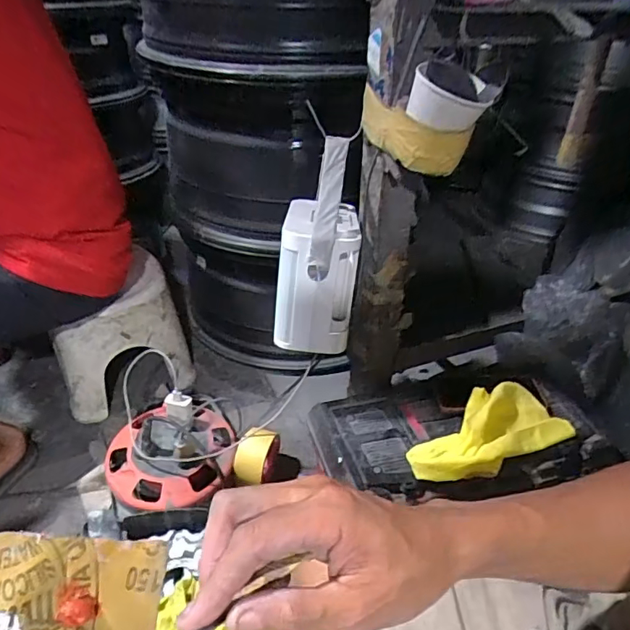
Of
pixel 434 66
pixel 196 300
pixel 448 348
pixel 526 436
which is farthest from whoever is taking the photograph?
pixel 196 300

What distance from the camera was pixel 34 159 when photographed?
2.152 feet

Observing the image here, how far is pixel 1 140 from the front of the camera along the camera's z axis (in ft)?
2.079

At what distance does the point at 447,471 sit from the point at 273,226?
0.491 m

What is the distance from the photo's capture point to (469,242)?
123.7 centimetres

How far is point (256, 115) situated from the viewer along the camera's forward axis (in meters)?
0.788

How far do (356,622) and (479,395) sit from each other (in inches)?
20.94

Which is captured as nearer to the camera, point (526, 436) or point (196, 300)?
point (526, 436)

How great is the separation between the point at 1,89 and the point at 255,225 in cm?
40.5

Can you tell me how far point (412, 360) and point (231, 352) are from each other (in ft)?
1.416

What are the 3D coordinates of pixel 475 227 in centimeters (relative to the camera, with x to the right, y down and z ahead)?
(38.4, -21.0, 119.6)

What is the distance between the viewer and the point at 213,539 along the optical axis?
268 millimetres

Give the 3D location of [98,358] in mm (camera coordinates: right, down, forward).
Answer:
(-384, 76, 886)

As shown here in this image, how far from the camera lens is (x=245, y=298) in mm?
1008

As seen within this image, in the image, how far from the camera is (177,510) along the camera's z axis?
0.738m

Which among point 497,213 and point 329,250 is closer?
point 329,250

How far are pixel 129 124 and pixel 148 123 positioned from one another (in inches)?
2.18

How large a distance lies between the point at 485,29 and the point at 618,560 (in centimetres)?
46.6

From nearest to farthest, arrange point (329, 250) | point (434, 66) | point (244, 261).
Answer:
point (434, 66) → point (329, 250) → point (244, 261)

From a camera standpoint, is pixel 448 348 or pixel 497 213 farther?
pixel 497 213

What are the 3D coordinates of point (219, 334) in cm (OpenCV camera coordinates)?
(-20.8, 4.3, 109.0)

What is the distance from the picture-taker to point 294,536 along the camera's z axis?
25.2cm

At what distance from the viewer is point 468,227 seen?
1194 mm
